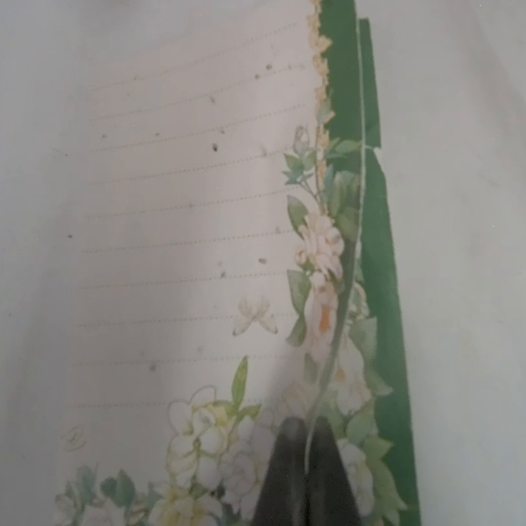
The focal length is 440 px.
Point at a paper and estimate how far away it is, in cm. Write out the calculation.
Pixel: (232, 264)
Edges: (78, 282), (395, 278)
Span in the image = sqrt((395 - 78)**2 + (282 - 278)**2) = 317 px
Physical span ~ 8.4 cm
Depth = focal length * physical span / span in the image = 440 * 8.4 / 317 = 11.7 cm
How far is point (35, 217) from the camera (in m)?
0.13
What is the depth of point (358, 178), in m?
0.11
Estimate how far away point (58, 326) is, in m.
0.12
